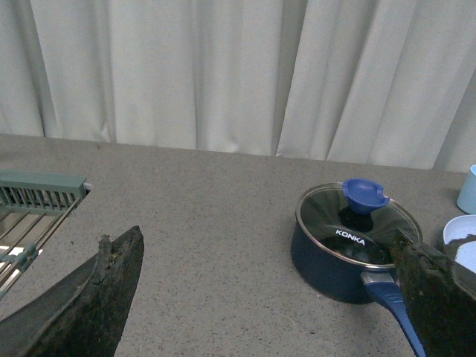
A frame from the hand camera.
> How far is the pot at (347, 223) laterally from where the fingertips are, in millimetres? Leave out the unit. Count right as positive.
+134
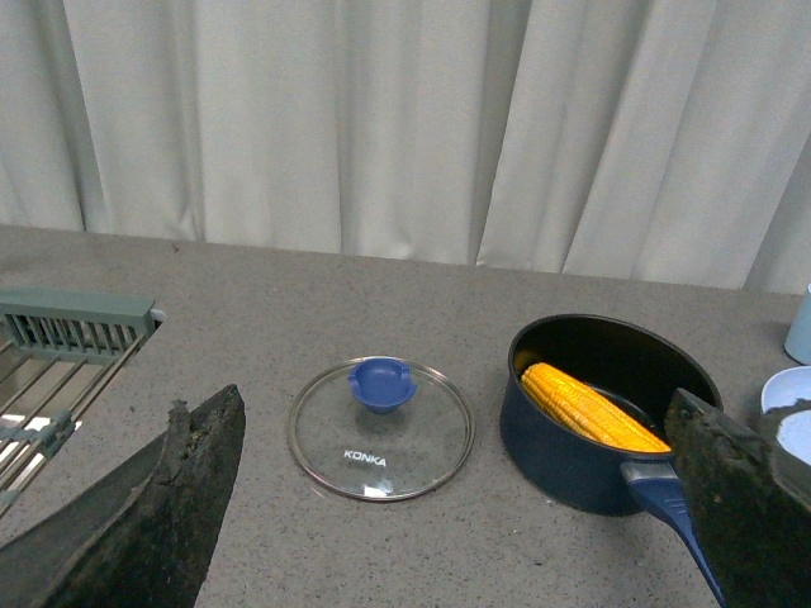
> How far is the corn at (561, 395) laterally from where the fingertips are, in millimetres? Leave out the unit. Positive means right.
+123
